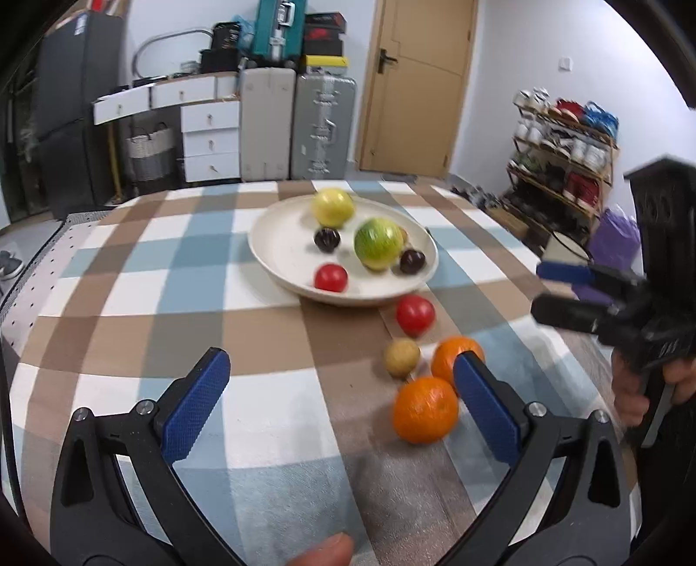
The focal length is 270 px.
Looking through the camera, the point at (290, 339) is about 195 millimetres away.
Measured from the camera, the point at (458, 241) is 354 millimetres away.
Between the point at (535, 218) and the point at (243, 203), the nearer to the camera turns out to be the point at (243, 203).
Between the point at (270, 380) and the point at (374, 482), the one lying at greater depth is the point at (270, 380).
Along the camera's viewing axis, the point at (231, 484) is 104 millimetres out.
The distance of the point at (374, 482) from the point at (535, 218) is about 1615 millimetres.
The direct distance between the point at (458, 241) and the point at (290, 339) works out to 277 millimetres.
